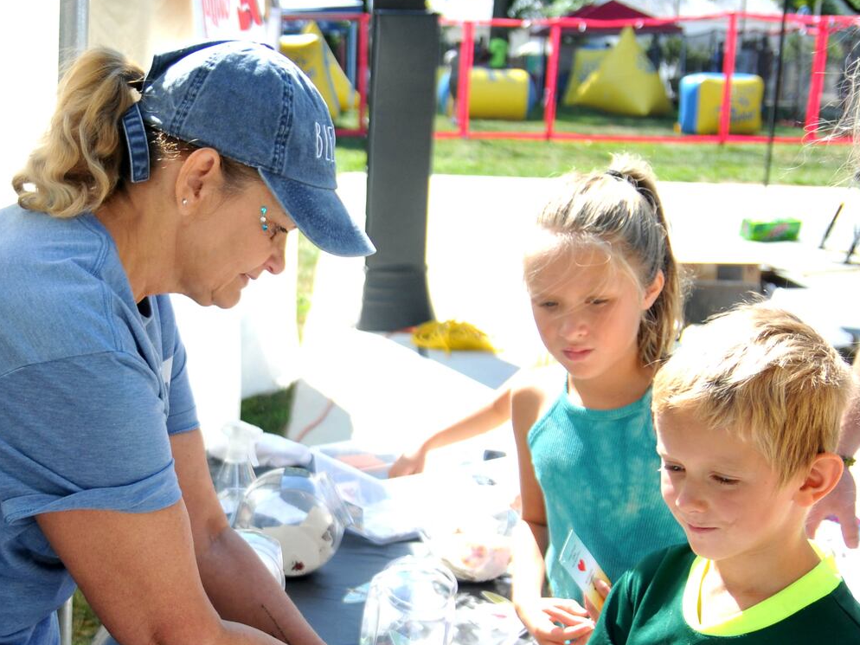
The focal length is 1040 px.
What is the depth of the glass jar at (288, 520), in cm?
219.7
